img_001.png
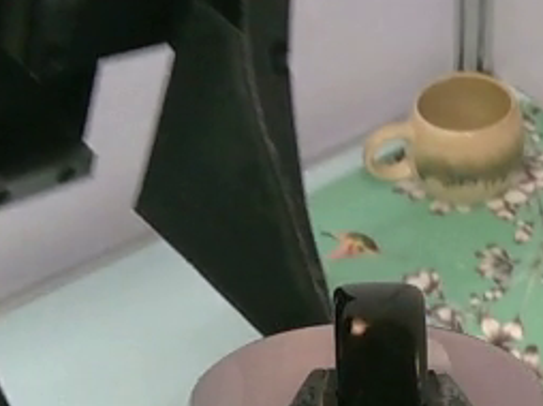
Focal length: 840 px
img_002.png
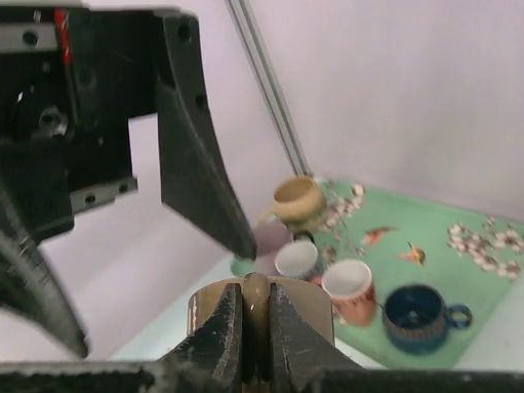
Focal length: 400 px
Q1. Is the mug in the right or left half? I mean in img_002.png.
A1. right

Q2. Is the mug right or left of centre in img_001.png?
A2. right

